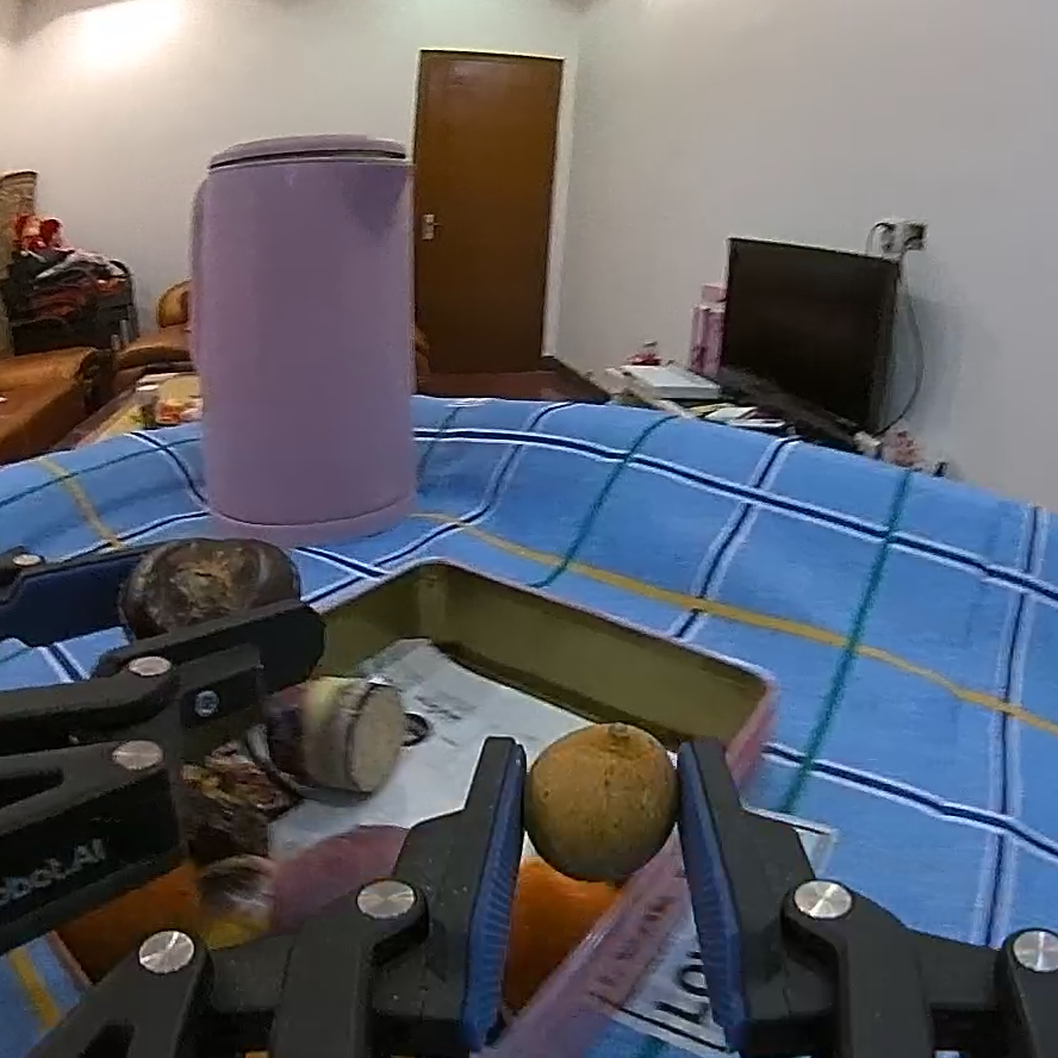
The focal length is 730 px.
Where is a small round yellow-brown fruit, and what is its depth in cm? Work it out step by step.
Position in the image: (602, 790)
Opposite edges: (600, 724), (600, 881)
Size in pixels = 881 − 724 = 157 px
Actual size ≈ 2.5 cm
Distance from the camera = focal length × actual size / size in pixels = 730 × 2.5 / 157 = 11.6 cm
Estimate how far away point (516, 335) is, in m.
4.36
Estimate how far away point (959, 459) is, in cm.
155.3
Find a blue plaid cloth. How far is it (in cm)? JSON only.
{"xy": [1026, 726], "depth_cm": 27.0}
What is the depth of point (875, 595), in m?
0.34
